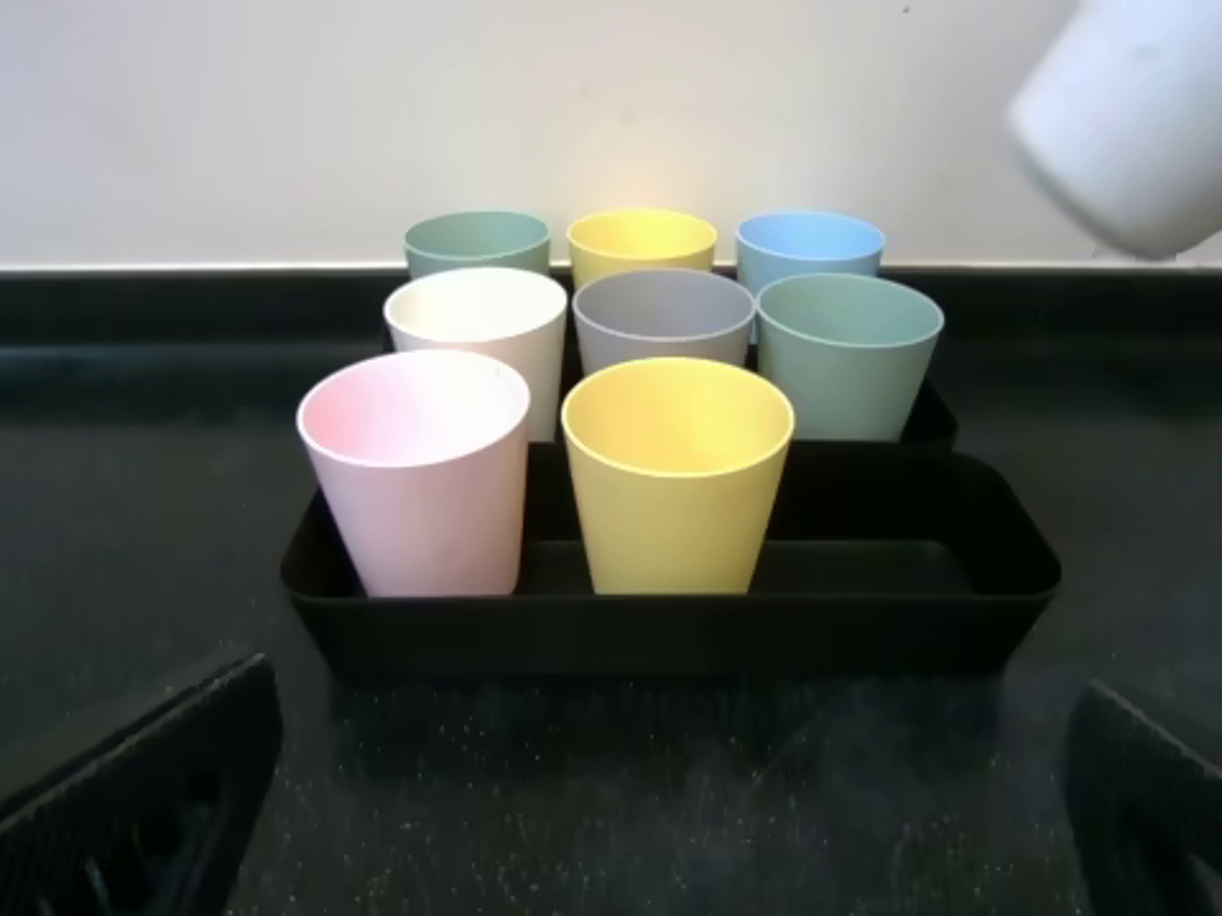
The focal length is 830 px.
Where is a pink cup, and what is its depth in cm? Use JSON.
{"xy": [417, 417], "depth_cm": 30.5}
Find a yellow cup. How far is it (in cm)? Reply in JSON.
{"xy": [677, 422], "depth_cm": 29.7}
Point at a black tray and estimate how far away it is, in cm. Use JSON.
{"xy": [909, 567], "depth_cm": 33.8}
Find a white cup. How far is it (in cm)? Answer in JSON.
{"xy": [1197, 98], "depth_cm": 16.0}
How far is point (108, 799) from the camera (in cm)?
6.9
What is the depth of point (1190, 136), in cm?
16.6
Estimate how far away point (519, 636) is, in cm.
27.2
